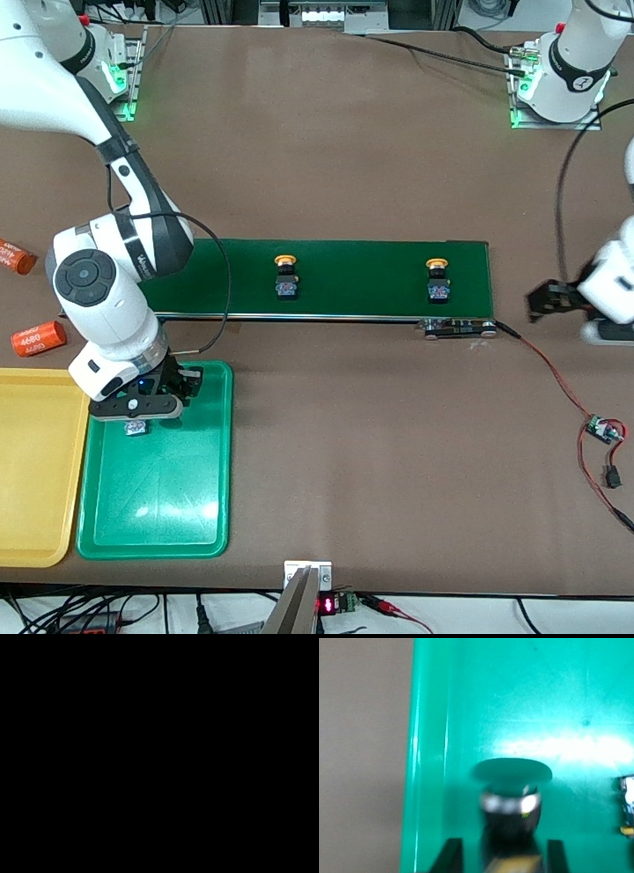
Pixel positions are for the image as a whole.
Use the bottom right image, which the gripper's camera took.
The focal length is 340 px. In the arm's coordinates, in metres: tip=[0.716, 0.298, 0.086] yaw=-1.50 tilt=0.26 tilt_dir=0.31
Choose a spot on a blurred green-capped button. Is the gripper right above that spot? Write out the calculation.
Blurred green-capped button: pixel (511, 814)
Going straight down, the gripper lands at: (506, 860)
Gap right in the image ≈ 0.003 m
Gap up in the image ≈ 0.022 m
Image right, in the arm's axes = (cos(yaw), sin(yaw)) = (cos(-1.50), sin(-1.50)) = (0.071, -0.997)
Image up, in the arm's axes = (-sin(yaw), cos(yaw)) = (0.997, 0.071)
Move = gap right * image right + gap up * image up = 0.003 * (0.071, -0.997) + 0.022 * (0.997, 0.071) = (0.022, -0.001) m
Target = tip + move = (0.716, 0.298) + (0.022, -0.001) = (0.738, 0.297) m
Length of the move = sqrt(0.022^2 + (-0.001)^2) = 0.022 m
Lined up (within 0.02 m)? 0.022 >= 0.02, so no
